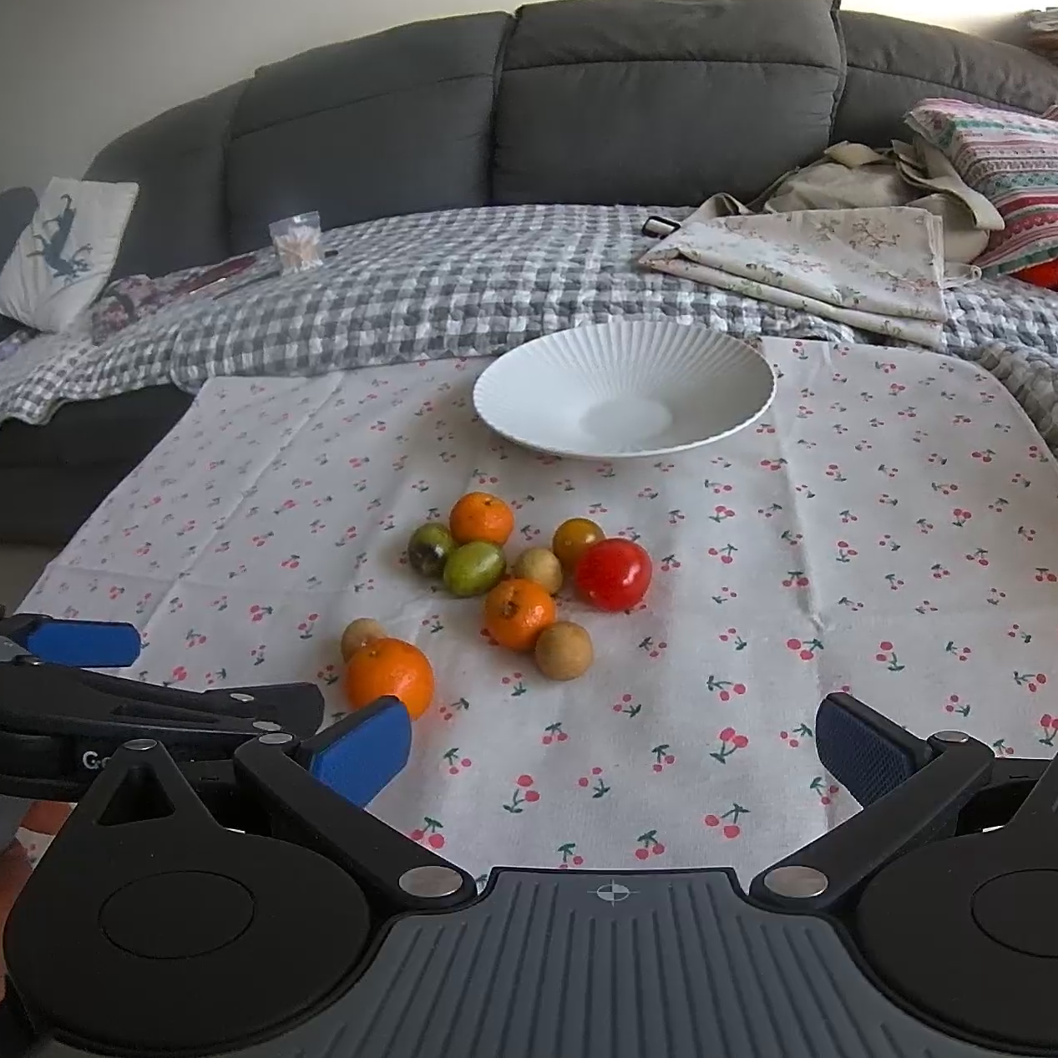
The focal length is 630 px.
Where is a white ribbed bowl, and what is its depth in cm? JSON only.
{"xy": [529, 364], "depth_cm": 48.0}
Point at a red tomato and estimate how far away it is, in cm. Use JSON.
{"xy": [614, 574], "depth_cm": 30.7}
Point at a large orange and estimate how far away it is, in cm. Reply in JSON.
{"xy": [387, 678], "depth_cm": 25.3}
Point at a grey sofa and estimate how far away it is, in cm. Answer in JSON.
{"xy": [655, 99], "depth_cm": 81.7}
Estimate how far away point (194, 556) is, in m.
0.37
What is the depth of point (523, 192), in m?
0.93
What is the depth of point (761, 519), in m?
0.37
